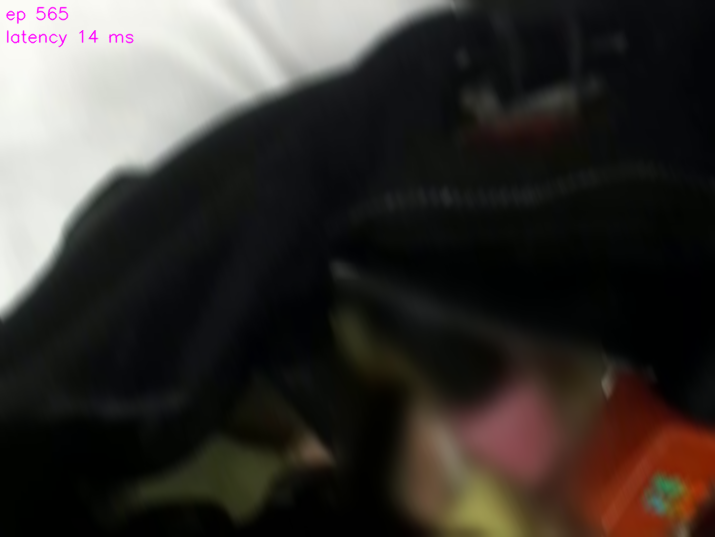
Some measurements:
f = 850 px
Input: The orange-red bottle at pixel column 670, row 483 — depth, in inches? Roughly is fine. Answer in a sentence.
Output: The range from the camera to the orange-red bottle at pixel column 670, row 483 is 7 in.
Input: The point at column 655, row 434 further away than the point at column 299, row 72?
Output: No.
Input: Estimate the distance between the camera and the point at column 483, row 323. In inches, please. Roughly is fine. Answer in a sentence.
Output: The point at column 483, row 323 appears at a camera distance of 6 in.
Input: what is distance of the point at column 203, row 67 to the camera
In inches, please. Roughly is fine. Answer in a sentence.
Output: The photo places the point at column 203, row 67 at a depth of 10 in.
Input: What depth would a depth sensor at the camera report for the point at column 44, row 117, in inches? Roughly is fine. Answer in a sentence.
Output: The point at column 44, row 117 lies at roughly 10 in from the camera.
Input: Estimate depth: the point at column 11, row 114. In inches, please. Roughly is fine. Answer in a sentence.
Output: The photo places the point at column 11, row 114 at a depth of 11 in.
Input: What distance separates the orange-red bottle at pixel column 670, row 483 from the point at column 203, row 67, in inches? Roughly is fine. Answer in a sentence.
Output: Taking depth into account, the orange-red bottle at pixel column 670, row 483 and the point at column 203, row 67 are 7 in apart.
